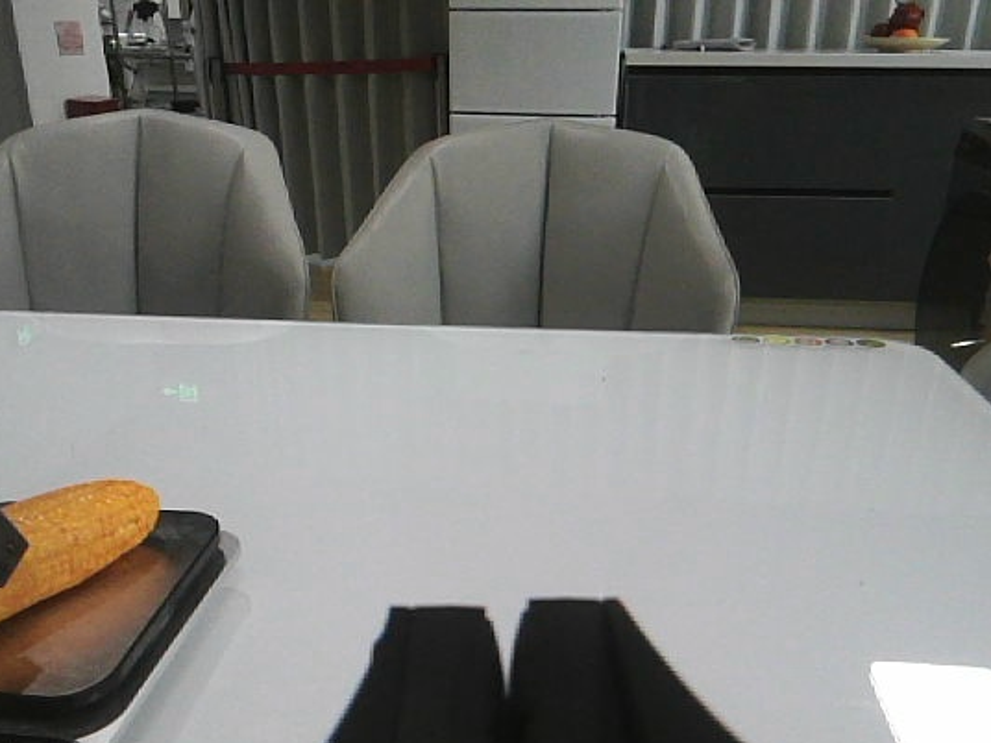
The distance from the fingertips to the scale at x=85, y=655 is 29.8 cm.
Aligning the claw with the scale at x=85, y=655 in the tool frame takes 16.2 cm left and 14.2 cm down.
